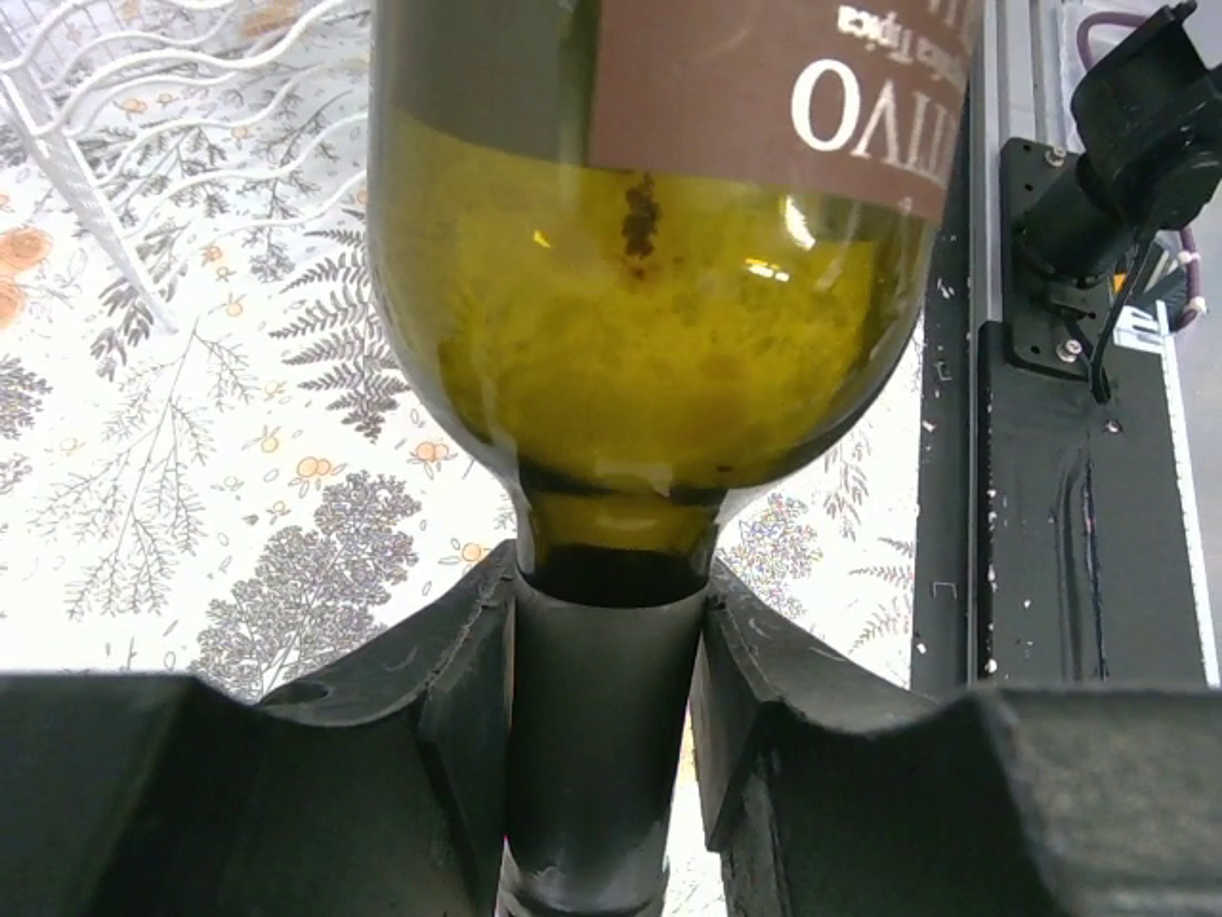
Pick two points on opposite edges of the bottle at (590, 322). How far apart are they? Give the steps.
True size ≈ 6.5 cm
Endpoints: (386, 322), (913, 322)
Size in the image = 913 − 386 = 527 px
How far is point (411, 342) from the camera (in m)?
0.090
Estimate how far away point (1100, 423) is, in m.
0.454
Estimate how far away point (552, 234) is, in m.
0.075
